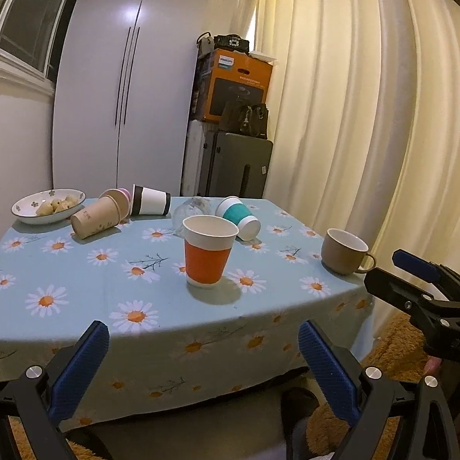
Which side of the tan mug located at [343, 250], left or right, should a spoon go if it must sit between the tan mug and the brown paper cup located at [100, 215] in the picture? left
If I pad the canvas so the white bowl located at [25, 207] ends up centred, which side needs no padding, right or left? right
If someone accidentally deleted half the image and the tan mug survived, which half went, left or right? left
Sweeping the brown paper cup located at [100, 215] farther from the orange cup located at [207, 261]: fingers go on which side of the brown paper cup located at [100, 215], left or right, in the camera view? right
